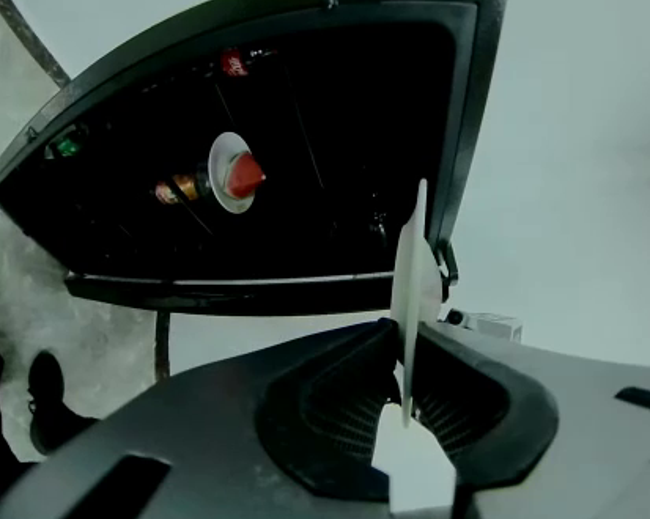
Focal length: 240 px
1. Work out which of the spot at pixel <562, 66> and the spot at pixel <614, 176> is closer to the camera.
the spot at pixel <562, 66>
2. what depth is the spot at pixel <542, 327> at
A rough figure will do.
around 58 cm
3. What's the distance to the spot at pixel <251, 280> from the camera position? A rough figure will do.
around 44 cm
